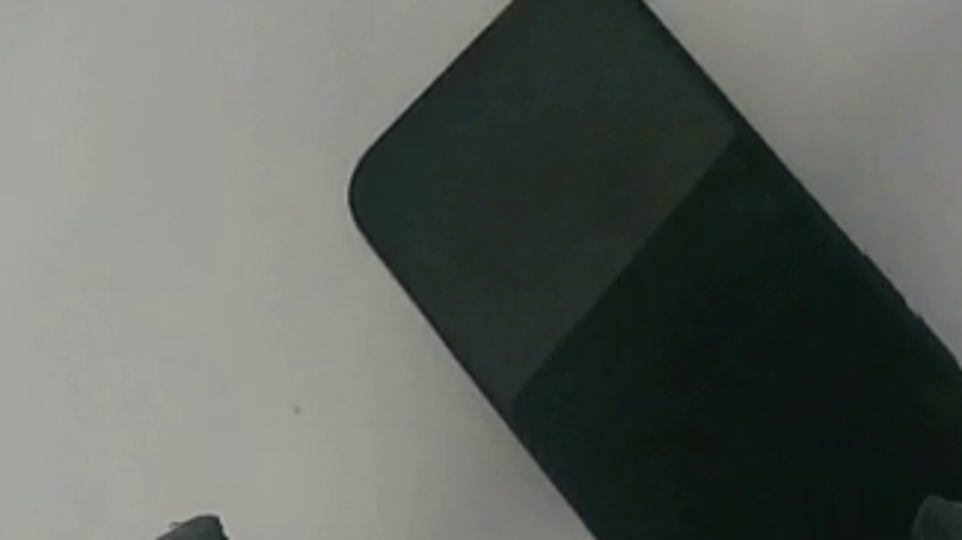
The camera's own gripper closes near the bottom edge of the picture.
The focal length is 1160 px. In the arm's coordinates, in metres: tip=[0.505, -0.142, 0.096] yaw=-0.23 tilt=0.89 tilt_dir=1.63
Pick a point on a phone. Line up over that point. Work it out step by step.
Phone: at (720, 354)
Going straight down, the gripper lands at: (707, 476)
Offset right in the picture ≈ 0.002 m
Offset up in the picture ≈ 0.022 m
Picture right, in the arm's axes = (cos(yaw), sin(yaw)) = (cos(-0.23), sin(-0.23)) = (0.974, -0.228)
Picture up, in the arm's axes = (-sin(yaw), cos(yaw)) = (0.228, 0.974)
Move = offset right × picture right + offset up × picture up = 0.002 × (0.974, -0.228) + 0.022 × (0.228, 0.974) = (0.007, 0.021) m
Goal = tip + move = (0.505, -0.142) + (0.007, 0.021) = (0.512, -0.121) m
Length of the move = √(0.007² + 0.021²) = 0.022 m
Already lined up (within 0.02 m)? 0.022 ≥ 0.02, so no
